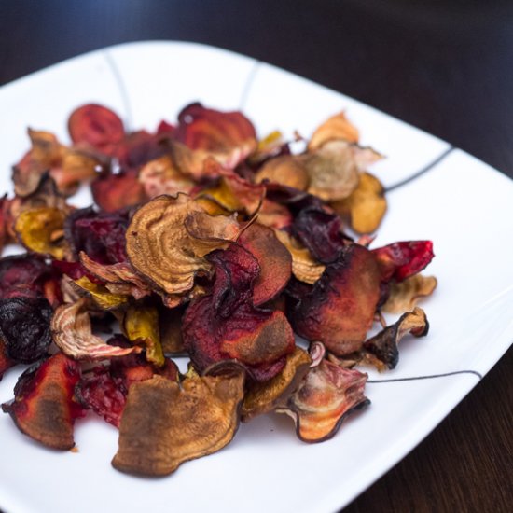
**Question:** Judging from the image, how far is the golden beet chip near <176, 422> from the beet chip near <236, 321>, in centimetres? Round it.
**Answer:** About 4 centimeters.

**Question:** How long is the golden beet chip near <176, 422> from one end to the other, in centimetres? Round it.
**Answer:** About 5 centimeters.

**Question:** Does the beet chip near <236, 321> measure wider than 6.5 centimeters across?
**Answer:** No.

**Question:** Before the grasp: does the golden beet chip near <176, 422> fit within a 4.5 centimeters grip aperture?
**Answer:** Yes.

